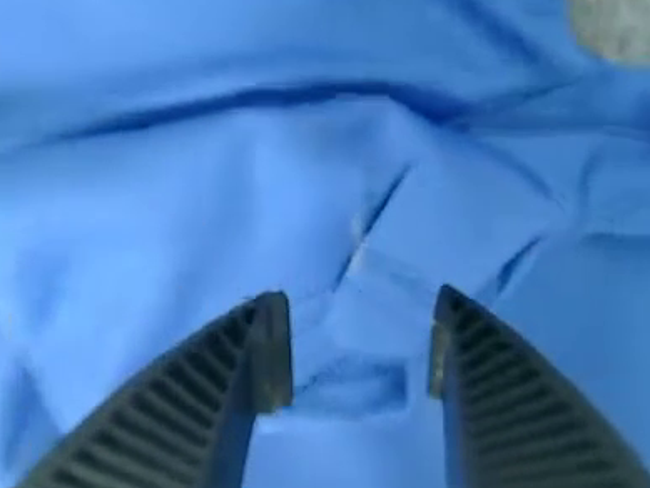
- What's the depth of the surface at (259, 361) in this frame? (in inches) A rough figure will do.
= 5
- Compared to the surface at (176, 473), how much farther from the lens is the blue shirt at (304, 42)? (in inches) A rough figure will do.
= 3
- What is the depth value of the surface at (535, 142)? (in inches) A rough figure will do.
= 6
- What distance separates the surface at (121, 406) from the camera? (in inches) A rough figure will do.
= 4
